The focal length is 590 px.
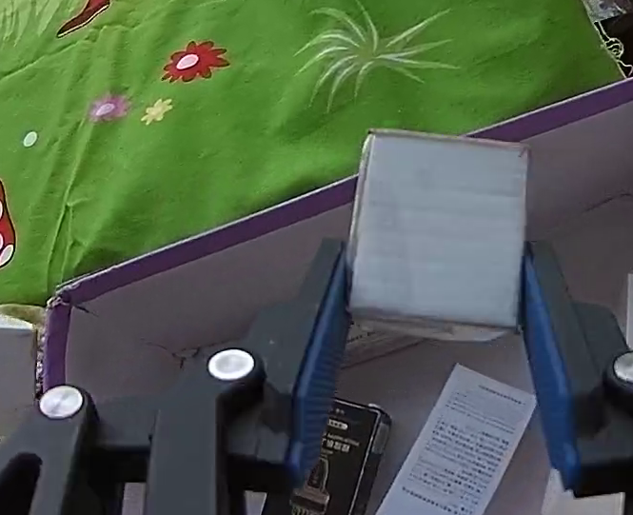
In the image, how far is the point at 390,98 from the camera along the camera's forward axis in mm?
235

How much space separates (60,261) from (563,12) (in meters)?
0.25

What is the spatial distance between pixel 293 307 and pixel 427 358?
20.4cm

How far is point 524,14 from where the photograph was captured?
0.23 m

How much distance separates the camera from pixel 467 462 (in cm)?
24.3

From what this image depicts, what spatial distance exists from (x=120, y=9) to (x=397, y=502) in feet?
0.99

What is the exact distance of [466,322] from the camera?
0.11 m

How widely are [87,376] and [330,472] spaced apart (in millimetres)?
113

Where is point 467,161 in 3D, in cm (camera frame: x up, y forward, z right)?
(1.9, 11.6, 3.1)

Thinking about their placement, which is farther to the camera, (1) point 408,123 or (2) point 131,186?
(2) point 131,186

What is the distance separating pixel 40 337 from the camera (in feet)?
0.79

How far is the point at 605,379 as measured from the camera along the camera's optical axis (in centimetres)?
7.8

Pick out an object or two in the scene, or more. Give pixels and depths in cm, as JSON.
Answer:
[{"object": "green cartoon cloth", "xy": [96, 6], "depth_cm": 32.5}, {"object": "white-grey ribbed cardboard box", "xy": [439, 239], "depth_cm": 11.4}]

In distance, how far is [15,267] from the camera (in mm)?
263

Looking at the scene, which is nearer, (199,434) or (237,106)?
(199,434)

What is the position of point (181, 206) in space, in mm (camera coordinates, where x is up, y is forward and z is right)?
(20, 244, -57)

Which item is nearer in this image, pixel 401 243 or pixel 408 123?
pixel 401 243

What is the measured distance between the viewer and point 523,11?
227 millimetres
